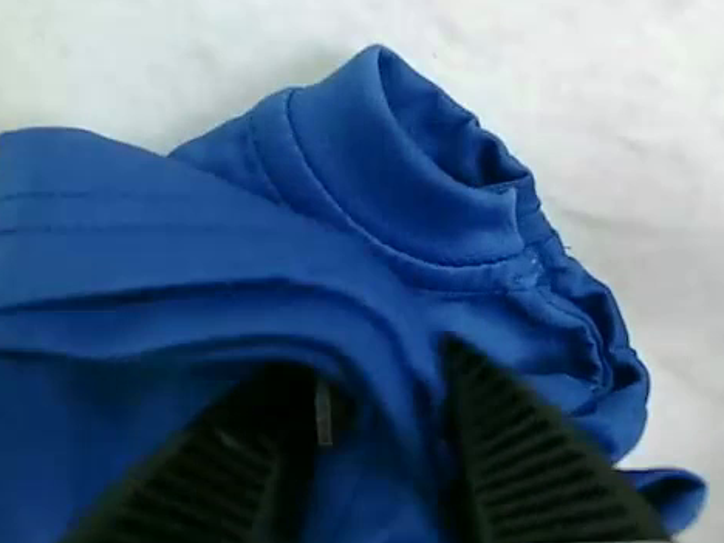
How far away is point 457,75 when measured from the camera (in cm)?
15.7

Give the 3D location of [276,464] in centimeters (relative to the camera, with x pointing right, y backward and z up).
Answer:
(-1.2, -9.8, -2.7)

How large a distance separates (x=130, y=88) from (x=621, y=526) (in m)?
0.137

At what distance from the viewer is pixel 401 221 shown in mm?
130

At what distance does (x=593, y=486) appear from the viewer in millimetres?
89

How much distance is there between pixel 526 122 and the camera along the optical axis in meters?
0.158

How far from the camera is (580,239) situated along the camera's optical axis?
0.165 m

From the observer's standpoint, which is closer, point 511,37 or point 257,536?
point 257,536

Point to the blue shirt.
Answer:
(358,242)

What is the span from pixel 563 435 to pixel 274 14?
0.361 feet

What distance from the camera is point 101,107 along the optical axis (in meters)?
0.165

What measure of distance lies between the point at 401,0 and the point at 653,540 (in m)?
0.119

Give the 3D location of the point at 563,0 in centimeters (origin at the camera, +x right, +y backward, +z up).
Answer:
(4.4, -15.1, 5.9)

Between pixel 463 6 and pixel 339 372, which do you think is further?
pixel 463 6

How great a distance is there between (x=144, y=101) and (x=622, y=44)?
10.9cm

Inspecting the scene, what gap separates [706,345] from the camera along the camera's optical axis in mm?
170

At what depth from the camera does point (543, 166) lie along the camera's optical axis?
161mm

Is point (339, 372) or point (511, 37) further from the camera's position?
point (511, 37)
